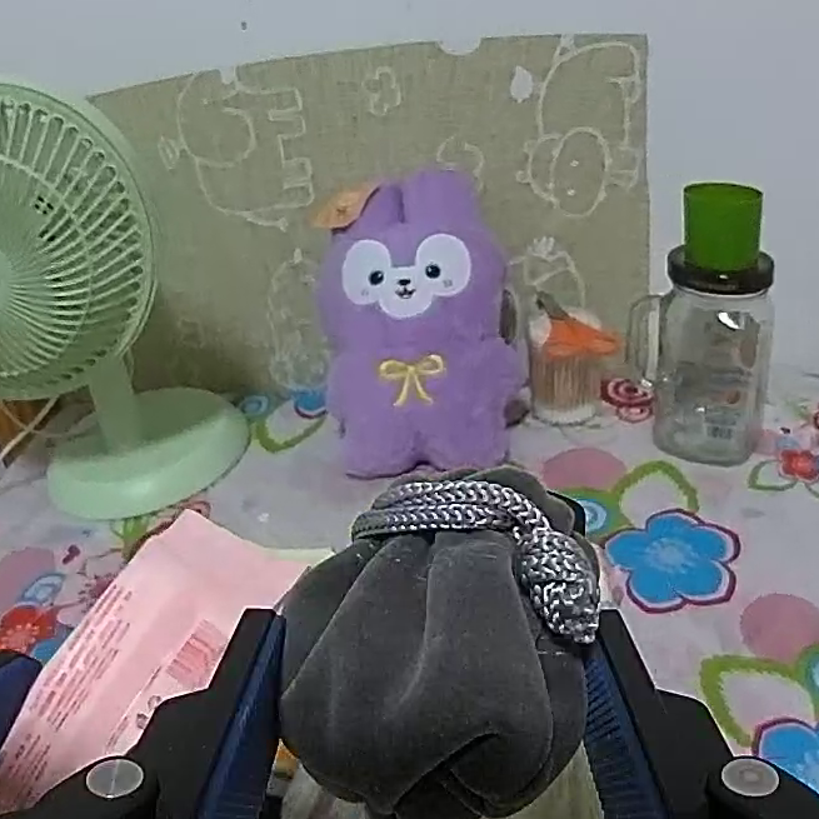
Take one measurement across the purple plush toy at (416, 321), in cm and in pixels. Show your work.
Real span: about 12.5 cm
Edge pixels: (324, 330), (499, 314)
Apparent span = sqrt((499 - 324)^2 + (330 - 314)^2) = 176 px
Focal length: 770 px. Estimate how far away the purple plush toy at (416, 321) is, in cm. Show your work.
Depth = focal length * real span / apparent span = 770 * 12.5 / 176 = 54.7 cm
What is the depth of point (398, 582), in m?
0.11
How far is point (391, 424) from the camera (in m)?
0.52
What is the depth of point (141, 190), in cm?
40.7
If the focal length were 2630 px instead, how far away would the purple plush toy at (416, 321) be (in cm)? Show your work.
Depth = focal length * real span / apparent span = 2630 * 12.5 / 176 = 186.8 cm
